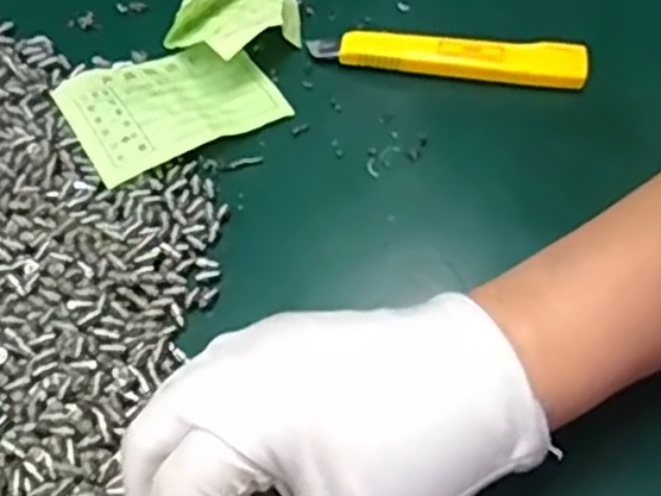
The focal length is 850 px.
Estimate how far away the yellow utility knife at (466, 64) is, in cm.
39.7
